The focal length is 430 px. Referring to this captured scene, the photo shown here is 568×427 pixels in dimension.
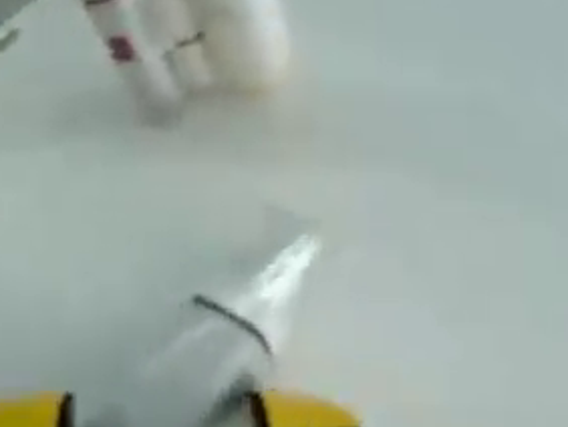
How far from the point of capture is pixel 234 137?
0.677 ft

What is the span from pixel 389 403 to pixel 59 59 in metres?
0.369

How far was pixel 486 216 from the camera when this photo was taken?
15.6cm

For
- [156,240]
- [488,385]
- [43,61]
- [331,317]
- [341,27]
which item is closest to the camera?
[488,385]

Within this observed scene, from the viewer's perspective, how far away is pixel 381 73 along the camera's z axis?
0.222 meters

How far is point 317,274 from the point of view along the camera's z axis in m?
0.152

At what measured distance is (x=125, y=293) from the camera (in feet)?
0.517

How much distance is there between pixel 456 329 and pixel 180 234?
0.116 meters

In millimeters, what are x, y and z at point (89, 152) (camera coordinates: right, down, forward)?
(-110, -36, 222)

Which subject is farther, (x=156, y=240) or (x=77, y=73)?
(x=77, y=73)

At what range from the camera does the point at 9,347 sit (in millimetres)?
145

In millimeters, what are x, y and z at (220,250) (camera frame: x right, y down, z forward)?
(-25, 15, 165)

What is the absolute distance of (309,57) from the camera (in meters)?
0.242

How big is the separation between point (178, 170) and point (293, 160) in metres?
0.056

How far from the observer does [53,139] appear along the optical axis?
0.239 metres

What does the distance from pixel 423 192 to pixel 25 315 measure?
0.179 meters

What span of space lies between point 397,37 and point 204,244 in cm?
17.9

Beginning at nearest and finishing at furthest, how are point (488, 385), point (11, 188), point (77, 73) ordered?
point (488, 385) → point (11, 188) → point (77, 73)

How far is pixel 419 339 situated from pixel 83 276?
13.7 cm

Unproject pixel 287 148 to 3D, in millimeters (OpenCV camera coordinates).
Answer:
(2, -30, 196)

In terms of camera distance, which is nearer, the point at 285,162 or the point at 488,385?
the point at 488,385

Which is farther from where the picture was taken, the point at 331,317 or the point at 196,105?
the point at 196,105

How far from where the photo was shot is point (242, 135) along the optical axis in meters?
0.207
